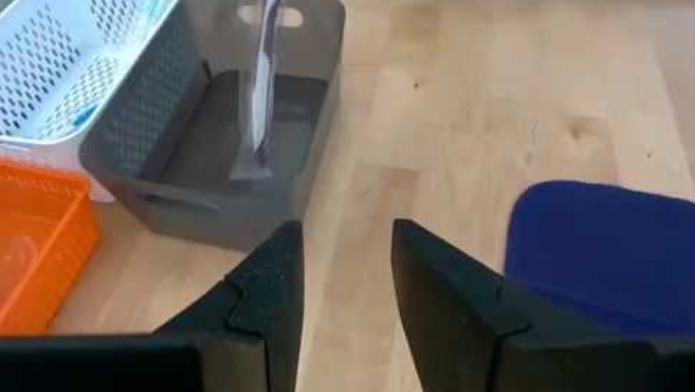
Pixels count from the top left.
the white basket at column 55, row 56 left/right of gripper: left
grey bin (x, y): column 219, row 141
